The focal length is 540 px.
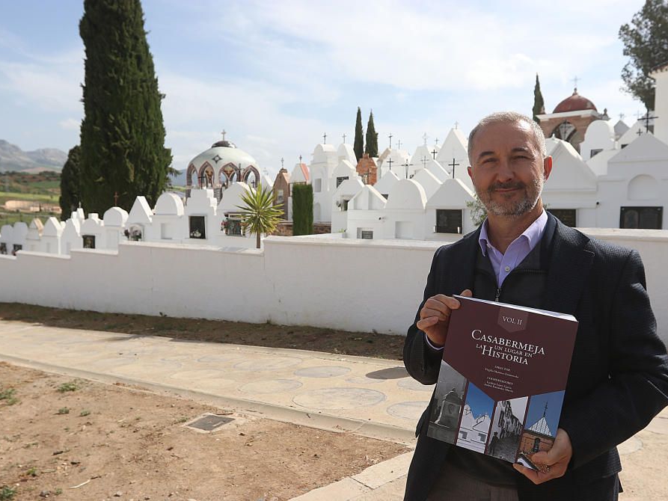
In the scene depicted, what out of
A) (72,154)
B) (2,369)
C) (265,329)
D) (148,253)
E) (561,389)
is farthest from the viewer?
(72,154)

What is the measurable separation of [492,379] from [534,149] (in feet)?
2.66

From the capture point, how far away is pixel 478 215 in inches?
631

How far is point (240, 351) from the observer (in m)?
8.59

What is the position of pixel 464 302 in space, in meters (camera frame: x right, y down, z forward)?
(0.42, 0.17, 1.75)

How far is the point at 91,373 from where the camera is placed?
7277mm

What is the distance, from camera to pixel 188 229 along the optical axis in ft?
63.9

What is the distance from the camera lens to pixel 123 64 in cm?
2411

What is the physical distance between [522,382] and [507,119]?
2.96 feet

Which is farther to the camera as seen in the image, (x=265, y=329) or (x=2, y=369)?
(x=265, y=329)

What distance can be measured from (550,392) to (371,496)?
221 centimetres

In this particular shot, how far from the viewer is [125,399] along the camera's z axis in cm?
590

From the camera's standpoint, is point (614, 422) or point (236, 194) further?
point (236, 194)

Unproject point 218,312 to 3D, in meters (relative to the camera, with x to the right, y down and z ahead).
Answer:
(-2.37, 1.29, 11.19)

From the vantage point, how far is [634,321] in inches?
67.4

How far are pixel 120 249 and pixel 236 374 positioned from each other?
7476mm

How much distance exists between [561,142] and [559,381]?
15771 mm

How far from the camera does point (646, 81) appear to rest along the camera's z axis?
37.3 m

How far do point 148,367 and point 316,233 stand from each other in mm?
20641

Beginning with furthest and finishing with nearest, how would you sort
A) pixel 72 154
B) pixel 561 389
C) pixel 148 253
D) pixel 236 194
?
pixel 72 154
pixel 236 194
pixel 148 253
pixel 561 389

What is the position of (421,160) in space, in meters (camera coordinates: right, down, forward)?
(5.04, -5.19, 31.24)

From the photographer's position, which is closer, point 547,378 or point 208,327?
point 547,378

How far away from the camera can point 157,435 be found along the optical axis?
473 centimetres
